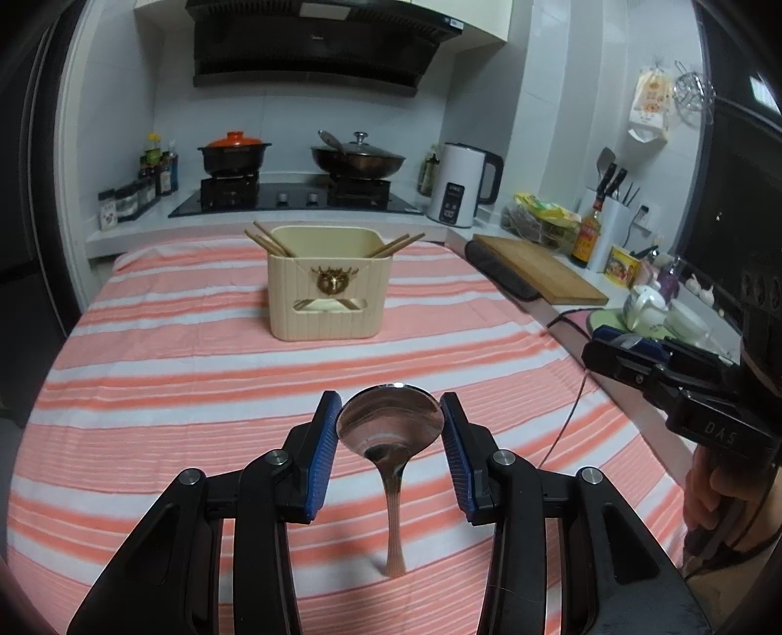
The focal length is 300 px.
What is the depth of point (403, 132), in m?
1.128
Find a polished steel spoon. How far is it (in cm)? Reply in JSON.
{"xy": [386, 424], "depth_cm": 10.5}
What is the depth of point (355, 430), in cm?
10.4
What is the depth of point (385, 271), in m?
0.383
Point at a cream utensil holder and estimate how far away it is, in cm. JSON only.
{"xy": [330, 292], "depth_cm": 37.1}
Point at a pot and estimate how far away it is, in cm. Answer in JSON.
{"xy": [357, 159], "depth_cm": 79.4}
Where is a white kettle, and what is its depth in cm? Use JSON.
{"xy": [457, 199], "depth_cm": 77.7}
